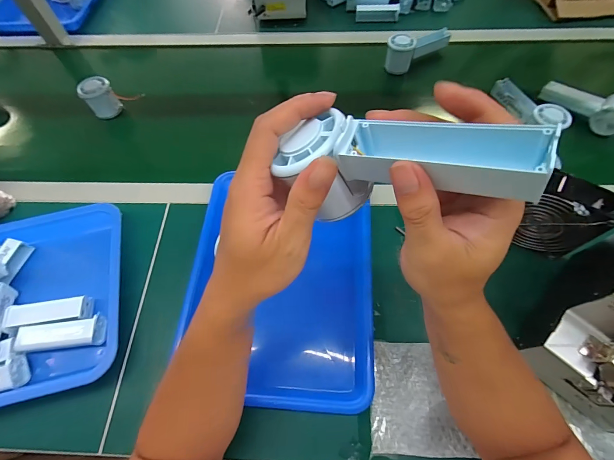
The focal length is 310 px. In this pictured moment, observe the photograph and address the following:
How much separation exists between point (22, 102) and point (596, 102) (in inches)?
86.67

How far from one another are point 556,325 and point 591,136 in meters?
0.48

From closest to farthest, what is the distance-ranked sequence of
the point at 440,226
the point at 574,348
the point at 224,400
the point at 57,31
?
the point at 440,226 < the point at 224,400 < the point at 574,348 < the point at 57,31

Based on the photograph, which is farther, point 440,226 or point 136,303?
point 136,303

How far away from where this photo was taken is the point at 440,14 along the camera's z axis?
0.79 metres

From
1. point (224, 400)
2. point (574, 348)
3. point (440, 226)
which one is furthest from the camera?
point (574, 348)

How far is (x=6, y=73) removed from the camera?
143.6 cm

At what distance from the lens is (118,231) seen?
1.537 ft

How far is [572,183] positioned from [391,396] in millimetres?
340

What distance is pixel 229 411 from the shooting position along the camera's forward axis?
30.3 centimetres

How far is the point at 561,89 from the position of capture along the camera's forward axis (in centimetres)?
61.1

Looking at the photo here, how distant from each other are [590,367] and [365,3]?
83.9 cm

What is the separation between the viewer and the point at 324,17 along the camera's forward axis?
31.27 inches

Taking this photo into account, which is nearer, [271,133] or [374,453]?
[271,133]

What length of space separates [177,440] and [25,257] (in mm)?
404

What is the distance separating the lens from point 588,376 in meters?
0.32

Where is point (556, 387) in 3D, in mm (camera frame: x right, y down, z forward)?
(293, 184, 366)

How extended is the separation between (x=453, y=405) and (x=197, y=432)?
24.4cm

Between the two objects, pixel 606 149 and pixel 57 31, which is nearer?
pixel 606 149

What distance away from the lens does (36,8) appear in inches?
27.52

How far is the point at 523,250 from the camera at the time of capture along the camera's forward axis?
0.46 metres

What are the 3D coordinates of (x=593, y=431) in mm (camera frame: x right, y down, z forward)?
(325, 230, 356)

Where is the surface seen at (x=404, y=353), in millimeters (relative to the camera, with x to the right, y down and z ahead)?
(125, 158, 401)
